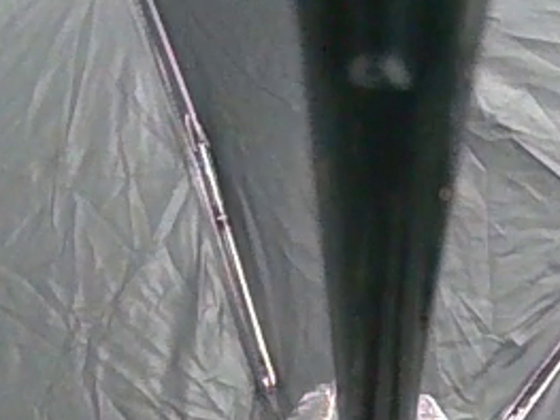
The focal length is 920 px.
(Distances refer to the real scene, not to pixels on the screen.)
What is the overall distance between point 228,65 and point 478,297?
163 millimetres

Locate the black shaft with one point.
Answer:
[384, 92]

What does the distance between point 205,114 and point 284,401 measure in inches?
5.60

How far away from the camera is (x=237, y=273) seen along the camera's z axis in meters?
0.44

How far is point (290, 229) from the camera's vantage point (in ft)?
1.45

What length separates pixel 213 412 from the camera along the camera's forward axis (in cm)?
41.0

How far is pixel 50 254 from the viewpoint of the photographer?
43.0 centimetres

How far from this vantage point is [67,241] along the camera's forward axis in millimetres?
433

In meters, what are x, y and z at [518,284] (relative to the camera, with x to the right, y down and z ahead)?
(0.114, 0.035, 0.428)

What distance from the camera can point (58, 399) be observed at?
40.7cm

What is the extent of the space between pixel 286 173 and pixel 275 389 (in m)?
0.10

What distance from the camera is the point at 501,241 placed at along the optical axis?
43.3cm

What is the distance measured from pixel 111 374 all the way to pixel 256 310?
71mm

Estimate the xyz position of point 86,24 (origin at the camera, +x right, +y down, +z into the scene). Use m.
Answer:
(-0.091, -0.088, 0.465)

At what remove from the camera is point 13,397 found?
405mm

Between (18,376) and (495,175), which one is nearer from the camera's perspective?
(18,376)
